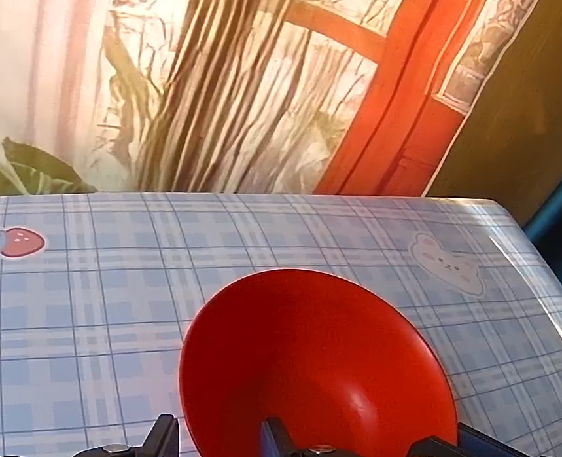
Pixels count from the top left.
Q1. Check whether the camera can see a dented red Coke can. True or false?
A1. False

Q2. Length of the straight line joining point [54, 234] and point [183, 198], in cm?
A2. 9.0 cm

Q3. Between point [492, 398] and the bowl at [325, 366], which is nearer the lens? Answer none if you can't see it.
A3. The bowl at [325, 366]

